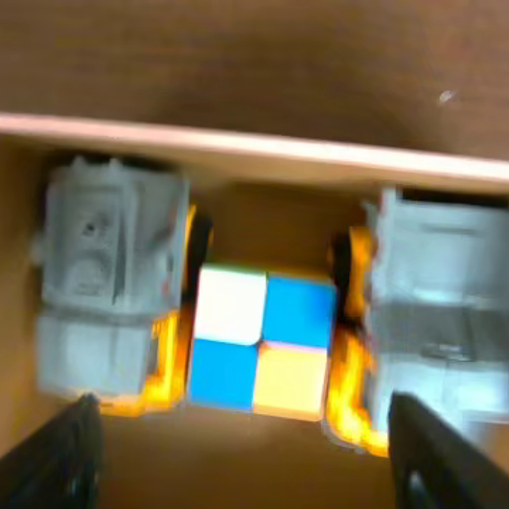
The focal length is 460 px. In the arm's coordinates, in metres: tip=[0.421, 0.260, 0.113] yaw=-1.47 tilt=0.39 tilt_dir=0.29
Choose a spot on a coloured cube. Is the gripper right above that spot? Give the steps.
Coloured cube: pixel (263, 340)
Where the gripper would land: (248, 339)
Offset right in the picture ≈ 0.005 m
Offset up in the picture ≈ 0.000 m
Picture right, in the arm's axes = (cos(yaw), sin(yaw)) = (cos(-1.47), sin(-1.47)) = (0.101, -0.995)
Picture up, in the arm's axes = (-sin(yaw), cos(yaw)) = (0.995, 0.101)
Move = offset right · picture right + offset up · picture up = 0.005 · (0.101, -0.995) + 0.000 · (0.995, 0.101) = (0.001, -0.005) m
Goal = tip + move = (0.421, 0.260) + (0.001, -0.005) = (0.422, 0.255) m
Length of the move = √(0.001² + (-0.005)²) = 0.005 m
Lined up (within 0.02 m)? 0.005 < 0.02, so yes
